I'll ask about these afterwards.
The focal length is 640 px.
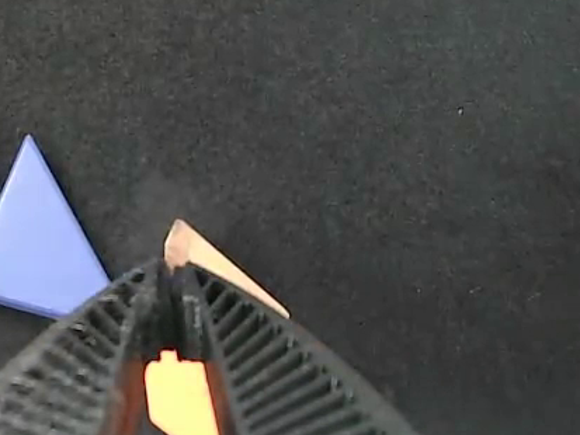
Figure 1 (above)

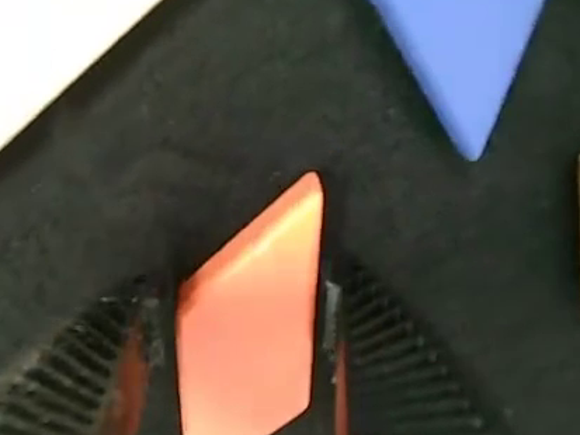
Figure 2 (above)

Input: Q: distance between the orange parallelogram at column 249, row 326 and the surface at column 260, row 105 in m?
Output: Around 0.042 m.
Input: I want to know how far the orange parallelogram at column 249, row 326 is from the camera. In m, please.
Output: Around 0.121 m.
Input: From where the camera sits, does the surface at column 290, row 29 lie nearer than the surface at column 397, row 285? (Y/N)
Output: Y.
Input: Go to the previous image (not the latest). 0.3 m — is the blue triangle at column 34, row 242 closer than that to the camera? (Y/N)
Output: Y.
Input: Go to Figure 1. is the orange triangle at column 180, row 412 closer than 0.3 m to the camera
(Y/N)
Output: Y.
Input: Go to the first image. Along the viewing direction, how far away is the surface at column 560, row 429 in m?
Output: Around 0.180 m.
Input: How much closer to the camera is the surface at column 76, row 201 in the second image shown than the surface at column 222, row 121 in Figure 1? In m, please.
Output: 0.084 m.
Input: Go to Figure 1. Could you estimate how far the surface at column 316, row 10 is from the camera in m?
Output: Around 0.216 m.
